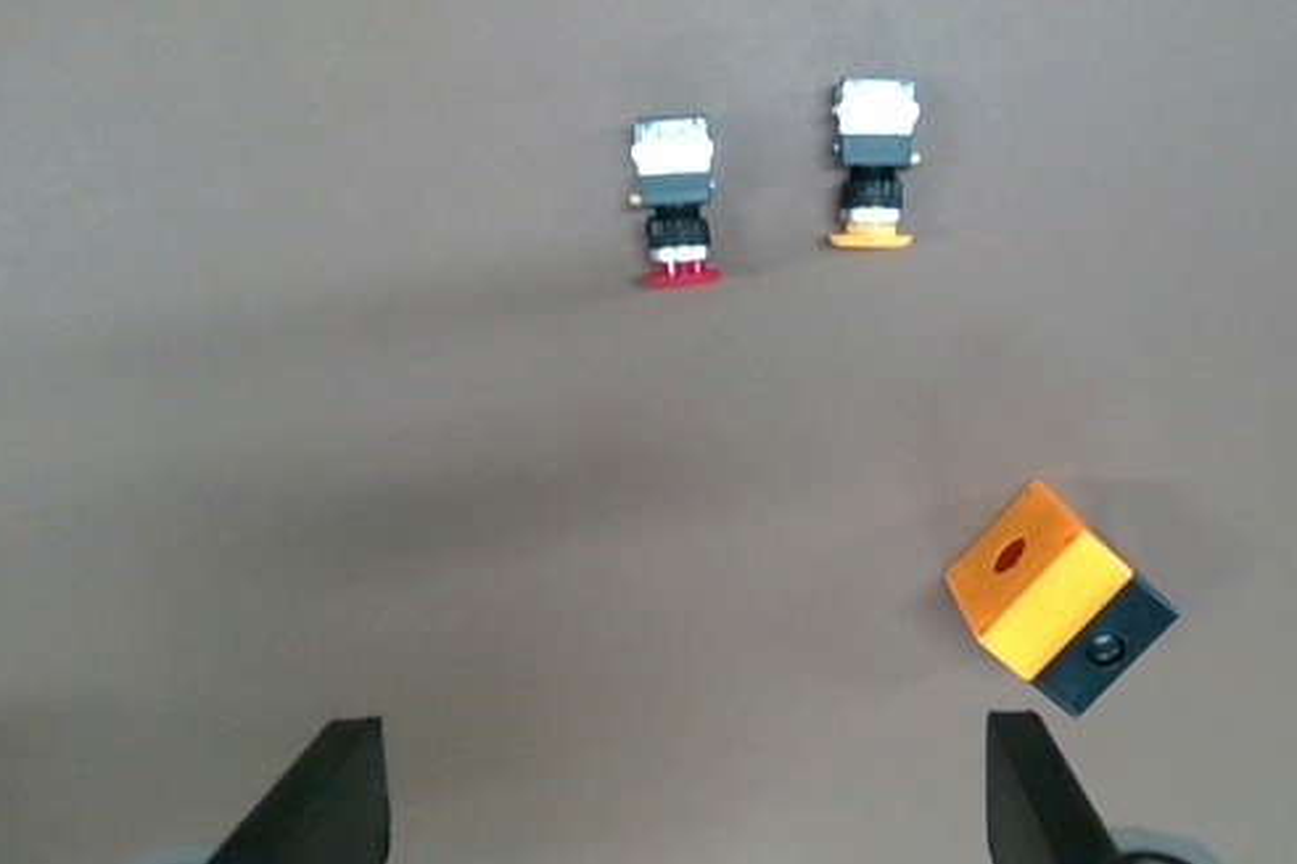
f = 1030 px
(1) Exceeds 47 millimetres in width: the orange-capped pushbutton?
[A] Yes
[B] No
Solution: [A]
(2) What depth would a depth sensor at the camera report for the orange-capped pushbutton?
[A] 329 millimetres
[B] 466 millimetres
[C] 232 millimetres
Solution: [B]
